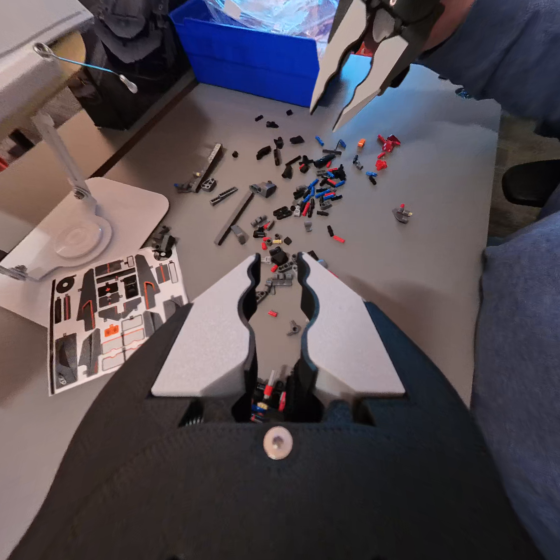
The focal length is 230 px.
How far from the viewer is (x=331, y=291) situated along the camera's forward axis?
100 mm

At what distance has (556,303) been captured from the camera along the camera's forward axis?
193 millimetres

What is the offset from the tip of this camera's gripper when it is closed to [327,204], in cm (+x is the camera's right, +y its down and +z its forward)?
(6.9, -9.4, 18.7)

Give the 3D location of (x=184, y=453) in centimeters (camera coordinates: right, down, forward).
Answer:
(-1.9, 3.5, 4.7)

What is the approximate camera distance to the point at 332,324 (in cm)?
8.4

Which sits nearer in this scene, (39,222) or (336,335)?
(336,335)

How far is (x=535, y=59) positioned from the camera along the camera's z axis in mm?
274

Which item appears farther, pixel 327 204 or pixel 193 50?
pixel 193 50

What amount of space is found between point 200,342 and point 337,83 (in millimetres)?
605

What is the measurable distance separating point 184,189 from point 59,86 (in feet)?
0.524

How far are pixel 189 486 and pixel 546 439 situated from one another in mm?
269

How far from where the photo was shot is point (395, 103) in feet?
1.466

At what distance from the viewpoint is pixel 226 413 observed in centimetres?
5.7

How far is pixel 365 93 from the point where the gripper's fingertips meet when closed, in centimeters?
25.0

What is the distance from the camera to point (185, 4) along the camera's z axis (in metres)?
0.430

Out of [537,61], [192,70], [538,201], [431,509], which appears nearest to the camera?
[431,509]

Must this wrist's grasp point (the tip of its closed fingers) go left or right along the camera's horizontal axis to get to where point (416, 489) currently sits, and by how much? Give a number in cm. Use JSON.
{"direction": "right", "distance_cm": 2.5}

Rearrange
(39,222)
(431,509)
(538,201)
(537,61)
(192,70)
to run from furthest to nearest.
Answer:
(192,70)
(39,222)
(538,201)
(537,61)
(431,509)

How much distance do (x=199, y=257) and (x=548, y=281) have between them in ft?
1.183

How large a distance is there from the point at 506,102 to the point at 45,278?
66.2cm

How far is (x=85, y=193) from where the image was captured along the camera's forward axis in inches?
13.51

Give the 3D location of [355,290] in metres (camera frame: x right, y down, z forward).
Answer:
(0.093, 0.013, 0.289)

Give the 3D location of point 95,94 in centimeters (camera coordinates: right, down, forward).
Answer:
(-30.7, -30.9, 39.1)

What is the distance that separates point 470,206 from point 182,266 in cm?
41.2

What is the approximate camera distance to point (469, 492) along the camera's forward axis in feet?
0.149

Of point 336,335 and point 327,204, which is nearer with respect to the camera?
point 336,335

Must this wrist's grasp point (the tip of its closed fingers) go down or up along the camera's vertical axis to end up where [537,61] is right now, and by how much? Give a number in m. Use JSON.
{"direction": "up", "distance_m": 0.240}
